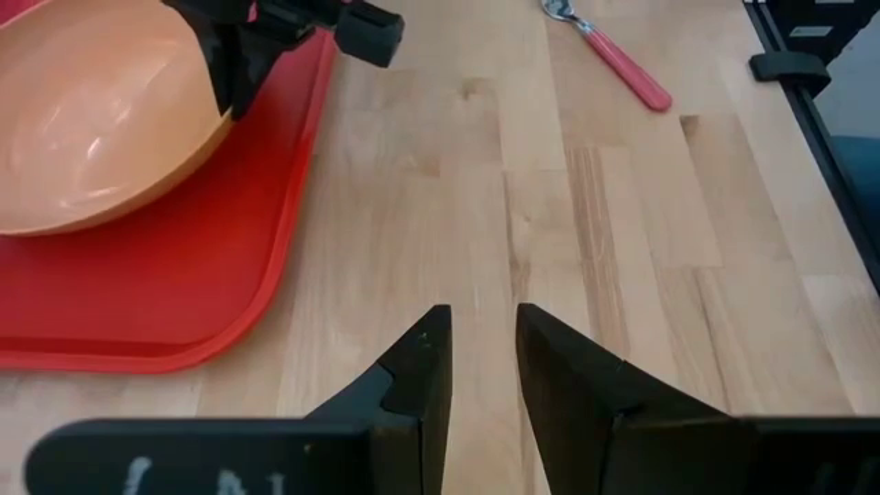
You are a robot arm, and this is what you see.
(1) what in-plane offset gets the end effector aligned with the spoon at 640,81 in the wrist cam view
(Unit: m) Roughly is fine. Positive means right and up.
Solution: (+0.15, +0.06)
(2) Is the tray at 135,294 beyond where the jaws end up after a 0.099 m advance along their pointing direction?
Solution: yes
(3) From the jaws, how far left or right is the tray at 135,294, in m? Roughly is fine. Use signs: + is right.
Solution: -0.21
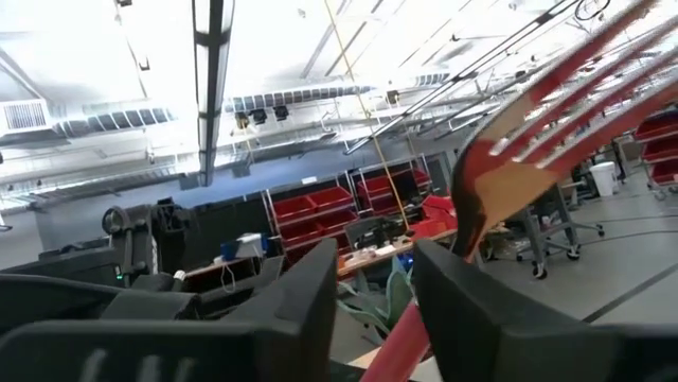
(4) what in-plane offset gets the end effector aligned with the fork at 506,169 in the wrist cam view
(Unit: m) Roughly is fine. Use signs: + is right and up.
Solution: (+0.04, +0.03)
